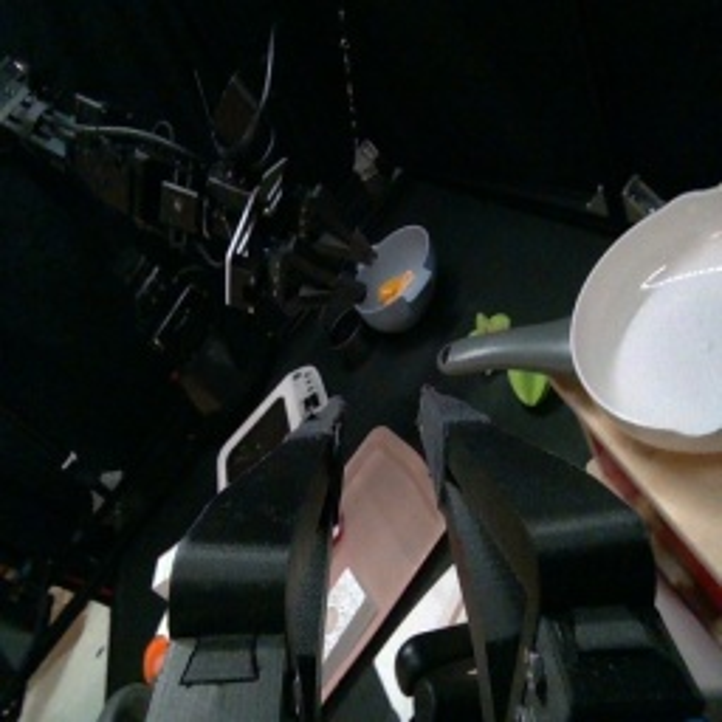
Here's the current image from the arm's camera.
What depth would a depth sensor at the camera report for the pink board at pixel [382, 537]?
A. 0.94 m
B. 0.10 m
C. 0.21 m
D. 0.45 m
D.
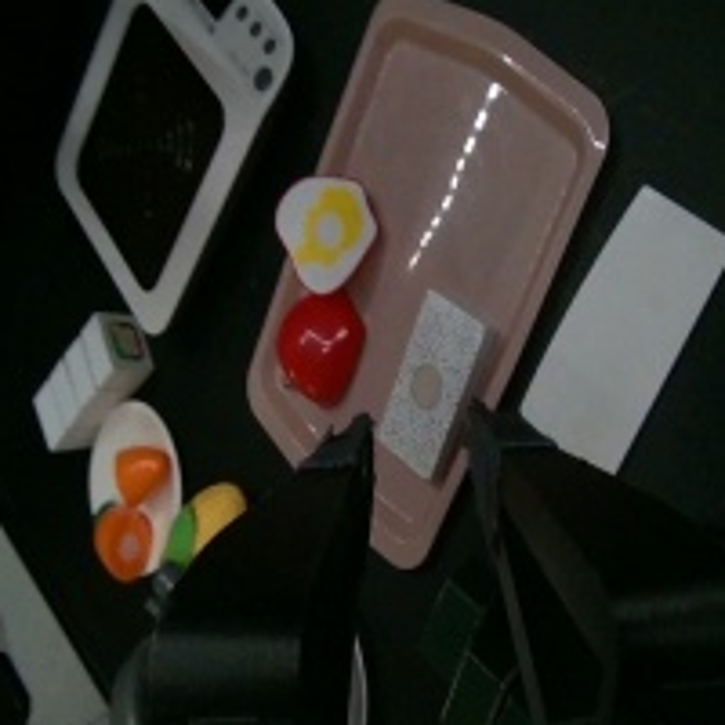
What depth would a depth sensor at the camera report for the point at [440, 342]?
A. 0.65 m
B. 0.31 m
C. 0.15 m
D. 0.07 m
B.
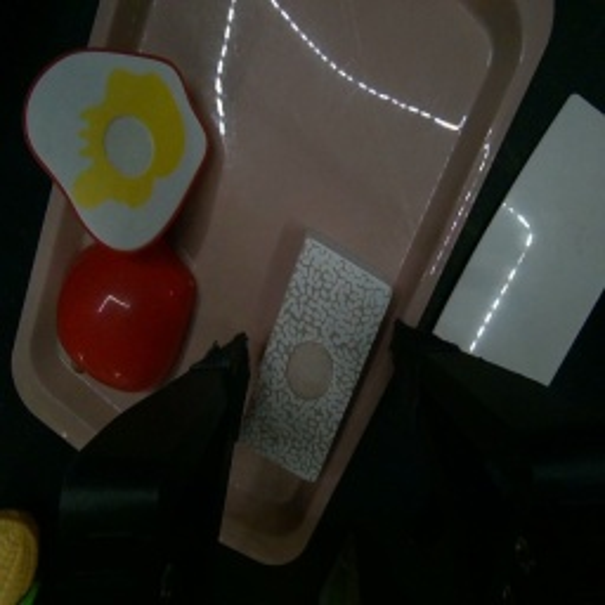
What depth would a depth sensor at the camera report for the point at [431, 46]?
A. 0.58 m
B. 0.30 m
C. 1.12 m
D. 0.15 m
D.
